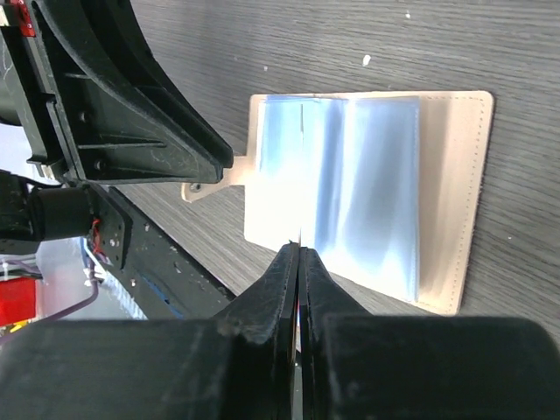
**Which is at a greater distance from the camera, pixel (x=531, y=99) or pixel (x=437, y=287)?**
Between pixel (x=531, y=99) and pixel (x=437, y=287), the greater distance from the camera belongs to pixel (x=437, y=287).

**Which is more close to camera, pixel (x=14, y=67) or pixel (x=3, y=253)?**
Weighing pixel (x=14, y=67) against pixel (x=3, y=253) for camera distance, the nearer is pixel (x=14, y=67).

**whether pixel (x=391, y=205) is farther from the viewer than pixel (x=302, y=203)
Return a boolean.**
false

